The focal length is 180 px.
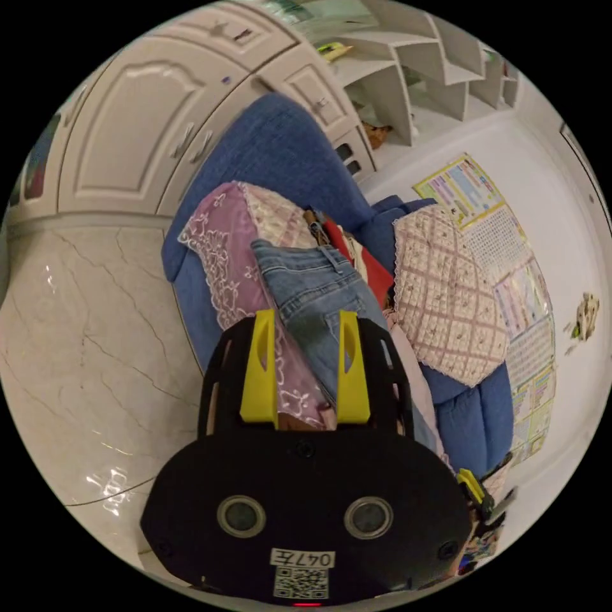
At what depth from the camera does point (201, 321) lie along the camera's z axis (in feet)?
1.382

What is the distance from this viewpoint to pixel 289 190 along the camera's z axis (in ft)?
1.251

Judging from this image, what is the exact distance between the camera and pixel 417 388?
23.32 inches

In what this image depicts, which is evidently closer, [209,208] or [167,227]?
[209,208]

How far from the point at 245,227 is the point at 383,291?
0.471 meters

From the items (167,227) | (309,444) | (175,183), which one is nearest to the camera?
(309,444)

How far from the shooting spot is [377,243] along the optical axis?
2.331ft

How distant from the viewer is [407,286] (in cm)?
67.9

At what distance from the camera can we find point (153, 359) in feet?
1.462

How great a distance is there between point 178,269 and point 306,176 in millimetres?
461

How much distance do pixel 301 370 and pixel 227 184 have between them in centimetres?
37.0

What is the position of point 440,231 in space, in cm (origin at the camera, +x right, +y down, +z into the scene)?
(60.8, -37.5, 65.7)

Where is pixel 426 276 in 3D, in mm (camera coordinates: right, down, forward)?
(499, -152, 667)

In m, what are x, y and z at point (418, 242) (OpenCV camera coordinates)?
(0.479, -0.304, 0.672)

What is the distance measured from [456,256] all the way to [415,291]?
29.3 cm

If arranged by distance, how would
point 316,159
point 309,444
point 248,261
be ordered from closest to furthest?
point 309,444 < point 248,261 < point 316,159

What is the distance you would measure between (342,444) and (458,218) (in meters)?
1.418

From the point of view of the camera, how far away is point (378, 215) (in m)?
0.742

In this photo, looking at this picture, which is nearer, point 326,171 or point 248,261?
point 248,261

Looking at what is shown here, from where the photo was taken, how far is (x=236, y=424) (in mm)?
58

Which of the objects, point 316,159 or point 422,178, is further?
point 422,178

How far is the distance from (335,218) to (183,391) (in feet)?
2.617

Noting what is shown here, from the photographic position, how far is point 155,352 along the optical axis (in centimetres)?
46.0
